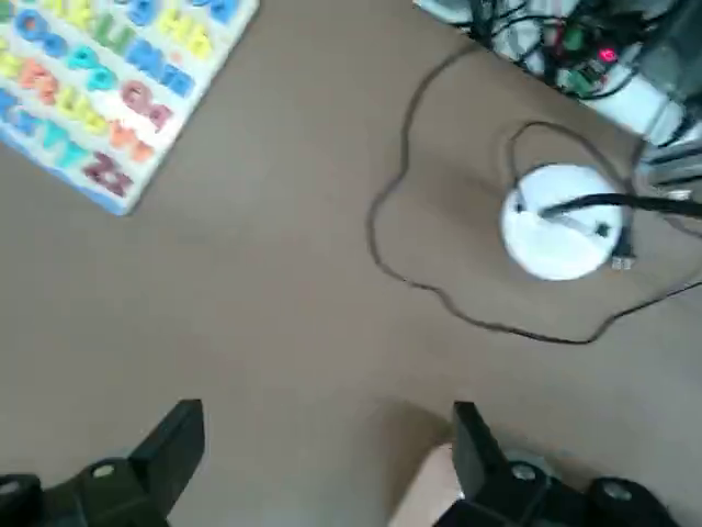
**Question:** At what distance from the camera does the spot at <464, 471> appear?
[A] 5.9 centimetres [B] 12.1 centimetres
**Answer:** [B] 12.1 centimetres

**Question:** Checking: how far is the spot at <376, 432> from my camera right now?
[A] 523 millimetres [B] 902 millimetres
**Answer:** [A] 523 millimetres

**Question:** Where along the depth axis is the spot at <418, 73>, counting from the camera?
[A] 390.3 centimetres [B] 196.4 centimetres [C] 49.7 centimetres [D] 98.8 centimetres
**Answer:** [C] 49.7 centimetres

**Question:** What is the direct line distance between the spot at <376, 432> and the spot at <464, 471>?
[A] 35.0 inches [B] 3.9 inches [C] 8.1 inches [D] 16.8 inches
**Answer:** [D] 16.8 inches

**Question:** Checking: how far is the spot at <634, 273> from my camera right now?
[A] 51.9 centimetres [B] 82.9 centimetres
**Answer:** [A] 51.9 centimetres

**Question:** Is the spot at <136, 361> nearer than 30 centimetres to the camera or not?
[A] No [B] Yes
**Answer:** [A] No

